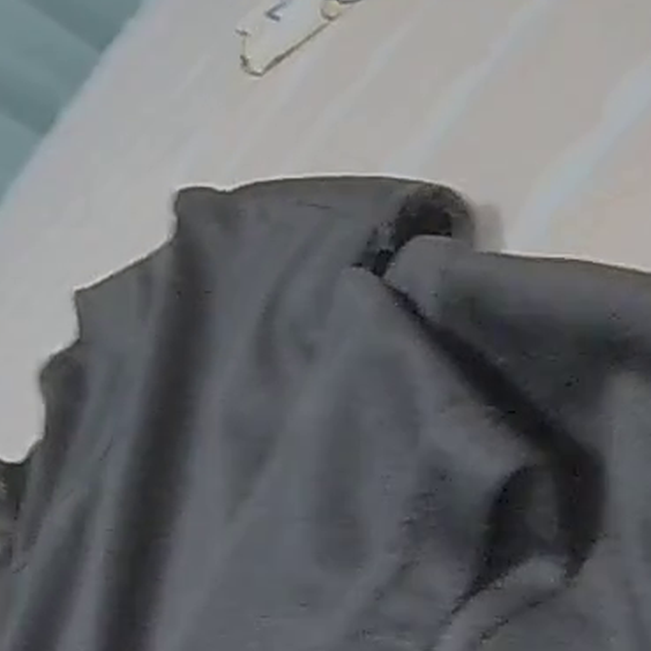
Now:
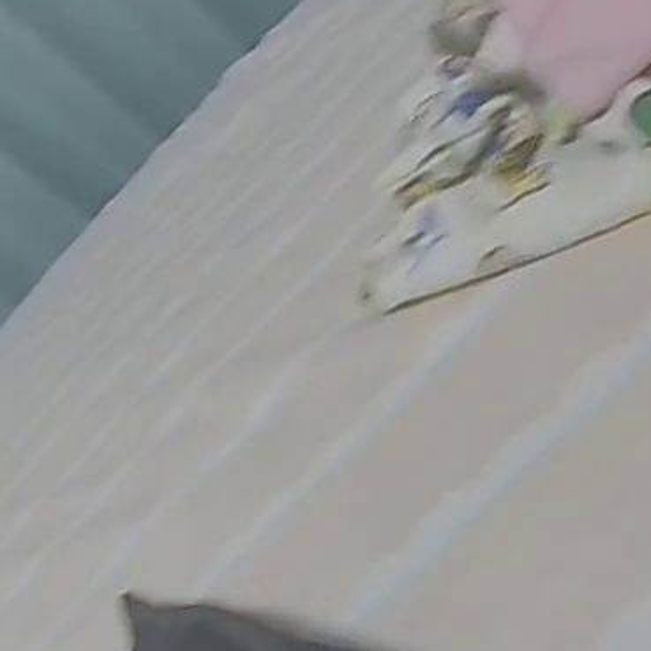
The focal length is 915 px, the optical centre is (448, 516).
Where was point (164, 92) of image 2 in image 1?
[109, 14]
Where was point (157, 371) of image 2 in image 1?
[103, 198]
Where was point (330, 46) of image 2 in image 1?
out of view
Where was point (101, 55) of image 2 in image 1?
out of view
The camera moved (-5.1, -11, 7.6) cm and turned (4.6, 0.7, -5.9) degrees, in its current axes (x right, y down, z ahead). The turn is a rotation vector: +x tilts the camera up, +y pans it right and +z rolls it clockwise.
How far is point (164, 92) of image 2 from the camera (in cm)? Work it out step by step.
Same point in image 1: (109, 14)
Lens distortion: too large to triangulate
Depth by eye ≈ 136.5 cm
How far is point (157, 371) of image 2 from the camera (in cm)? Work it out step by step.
Same point in image 1: (103, 198)
Lens distortion: too large to triangulate
Depth by eye ≈ 53.2 cm
